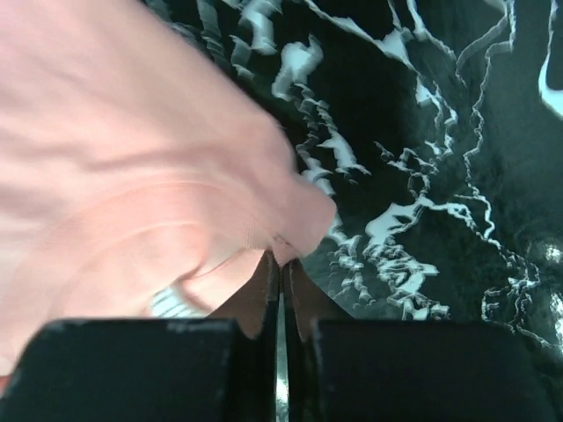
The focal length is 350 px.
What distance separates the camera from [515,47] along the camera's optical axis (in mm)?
113

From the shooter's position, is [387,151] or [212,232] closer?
[387,151]

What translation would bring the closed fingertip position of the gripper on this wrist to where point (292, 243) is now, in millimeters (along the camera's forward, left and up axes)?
(10, -5, 6)

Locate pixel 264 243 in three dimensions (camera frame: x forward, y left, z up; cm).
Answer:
(16.1, 1.0, -1.4)

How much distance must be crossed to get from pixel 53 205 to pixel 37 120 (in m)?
0.043

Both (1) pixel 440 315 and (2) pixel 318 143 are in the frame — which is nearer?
(2) pixel 318 143

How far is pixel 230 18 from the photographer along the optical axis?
12.1 centimetres

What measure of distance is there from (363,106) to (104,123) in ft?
0.354

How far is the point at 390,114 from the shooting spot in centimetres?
13.0

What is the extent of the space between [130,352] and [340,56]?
119 millimetres

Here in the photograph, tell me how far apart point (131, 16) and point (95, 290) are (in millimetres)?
145

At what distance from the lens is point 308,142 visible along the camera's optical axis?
5.49 inches

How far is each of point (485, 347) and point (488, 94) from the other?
0.386 ft

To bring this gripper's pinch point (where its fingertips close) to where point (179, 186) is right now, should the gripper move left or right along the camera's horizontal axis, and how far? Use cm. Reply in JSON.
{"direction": "left", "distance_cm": 4.6}

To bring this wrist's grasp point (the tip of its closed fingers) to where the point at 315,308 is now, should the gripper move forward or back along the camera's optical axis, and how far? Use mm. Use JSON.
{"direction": "back", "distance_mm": 63}

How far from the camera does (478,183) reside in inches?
5.42

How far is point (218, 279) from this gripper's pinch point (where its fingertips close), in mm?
45

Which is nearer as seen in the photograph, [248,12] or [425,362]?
[425,362]

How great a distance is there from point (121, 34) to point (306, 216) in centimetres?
10.1

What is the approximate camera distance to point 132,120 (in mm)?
143

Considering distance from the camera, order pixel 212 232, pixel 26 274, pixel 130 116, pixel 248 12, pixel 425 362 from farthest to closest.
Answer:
1. pixel 26 274
2. pixel 212 232
3. pixel 130 116
4. pixel 248 12
5. pixel 425 362

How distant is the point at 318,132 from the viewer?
13.7 centimetres

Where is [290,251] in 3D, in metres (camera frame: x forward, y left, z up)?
(0.153, -0.002, -0.016)

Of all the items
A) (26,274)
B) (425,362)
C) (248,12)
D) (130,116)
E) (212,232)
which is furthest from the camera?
(26,274)

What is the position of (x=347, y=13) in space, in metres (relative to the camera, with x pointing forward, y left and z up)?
(0.116, -0.021, 0.068)

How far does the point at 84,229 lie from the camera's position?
0.175 metres

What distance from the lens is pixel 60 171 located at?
16.0 cm
